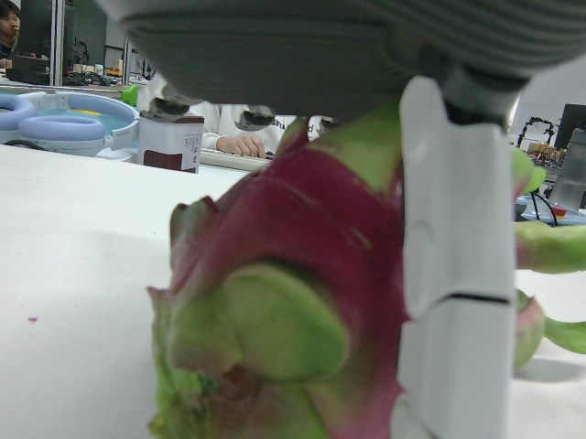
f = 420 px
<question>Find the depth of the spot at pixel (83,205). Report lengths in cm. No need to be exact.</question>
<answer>The camera is 33 cm from the spot at pixel (83,205).</answer>
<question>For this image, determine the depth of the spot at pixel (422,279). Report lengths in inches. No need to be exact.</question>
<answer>3 in from the camera.</answer>
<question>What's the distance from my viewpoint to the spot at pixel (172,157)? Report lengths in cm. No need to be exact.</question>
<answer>Maybe 60 cm.</answer>
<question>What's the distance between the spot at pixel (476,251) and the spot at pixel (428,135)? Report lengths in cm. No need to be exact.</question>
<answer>Somewhere around 2 cm.</answer>
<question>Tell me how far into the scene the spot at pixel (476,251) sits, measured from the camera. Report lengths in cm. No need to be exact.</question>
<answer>7 cm from the camera.</answer>
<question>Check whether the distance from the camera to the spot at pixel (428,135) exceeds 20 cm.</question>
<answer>Nope</answer>
